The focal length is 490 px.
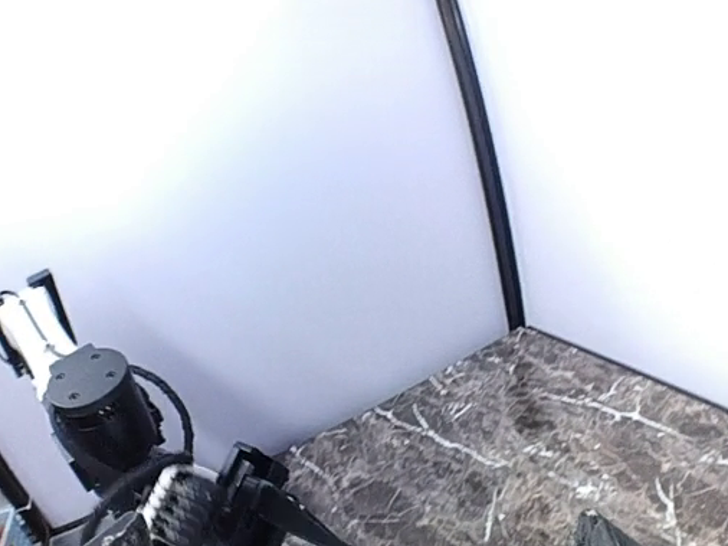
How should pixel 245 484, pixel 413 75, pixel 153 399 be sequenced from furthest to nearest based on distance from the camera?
1. pixel 413 75
2. pixel 153 399
3. pixel 245 484

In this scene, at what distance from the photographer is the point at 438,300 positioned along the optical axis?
0.934 m

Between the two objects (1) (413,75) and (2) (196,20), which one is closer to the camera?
(2) (196,20)

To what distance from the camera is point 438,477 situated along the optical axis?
2.096 ft

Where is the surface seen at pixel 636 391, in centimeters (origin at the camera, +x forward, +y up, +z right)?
(67.0, -17.9, 42.4)

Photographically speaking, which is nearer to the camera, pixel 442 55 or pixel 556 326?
pixel 442 55

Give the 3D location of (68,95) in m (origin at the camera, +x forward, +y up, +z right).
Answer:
(0.589, 0.258, -0.421)

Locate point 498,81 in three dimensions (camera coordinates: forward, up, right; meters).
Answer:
(0.818, 0.344, 0.241)

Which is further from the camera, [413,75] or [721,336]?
[413,75]

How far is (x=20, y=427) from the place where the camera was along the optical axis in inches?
24.83

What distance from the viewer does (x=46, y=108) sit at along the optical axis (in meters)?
0.578

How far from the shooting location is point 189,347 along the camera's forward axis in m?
0.741

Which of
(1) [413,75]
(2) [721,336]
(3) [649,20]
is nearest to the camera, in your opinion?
(3) [649,20]

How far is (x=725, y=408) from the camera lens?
1.856ft

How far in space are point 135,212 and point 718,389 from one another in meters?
0.902

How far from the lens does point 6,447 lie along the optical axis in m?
0.622

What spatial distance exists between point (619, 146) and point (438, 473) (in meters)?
0.538

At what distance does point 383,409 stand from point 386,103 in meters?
0.528

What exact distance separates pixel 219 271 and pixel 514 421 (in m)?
0.509

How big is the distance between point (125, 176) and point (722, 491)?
2.952ft

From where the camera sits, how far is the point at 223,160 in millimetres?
713

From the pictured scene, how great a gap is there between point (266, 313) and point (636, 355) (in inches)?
24.46

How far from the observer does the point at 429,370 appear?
0.953 meters
